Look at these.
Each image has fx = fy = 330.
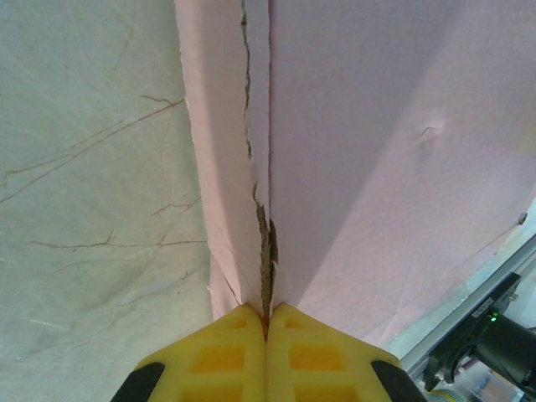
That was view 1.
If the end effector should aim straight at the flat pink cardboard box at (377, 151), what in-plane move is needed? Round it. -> right 2 in, up 1 in
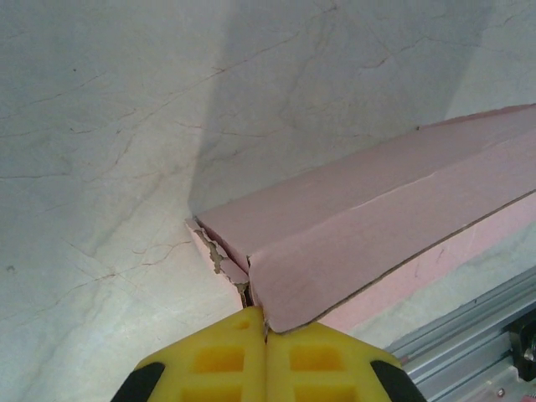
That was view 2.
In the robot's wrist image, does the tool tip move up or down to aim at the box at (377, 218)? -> up
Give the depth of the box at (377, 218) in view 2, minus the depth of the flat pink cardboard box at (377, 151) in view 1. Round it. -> -1 in
